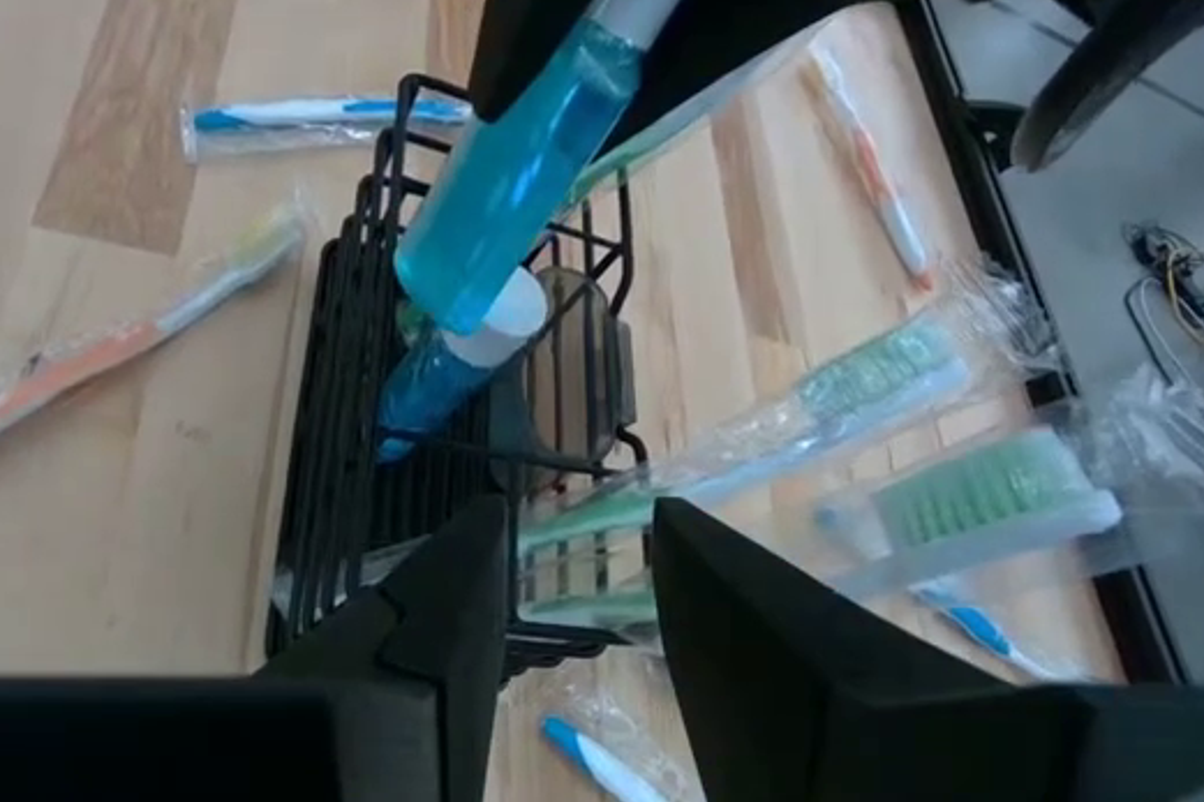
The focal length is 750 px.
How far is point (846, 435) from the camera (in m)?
0.154
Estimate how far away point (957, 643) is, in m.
0.353
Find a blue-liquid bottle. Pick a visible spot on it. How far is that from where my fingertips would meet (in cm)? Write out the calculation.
Where the fingertips would meet: at (582, 526), depth ≈ 10.9 cm
Blue-liquid bottle: at (449, 364), depth ≈ 20.1 cm
Forward = object depth − fingertip depth = 20.1 − 10.9 = 9.2 cm
Right of the fingertips ≈ -2.7 cm
Down from the fingertips ≈ -2.8 cm
Straight-line distance = √(forward² + right² + down²) = √(9.2² + (-2.7)² + (-2.8)²) = 10.0 cm
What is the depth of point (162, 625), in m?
0.220
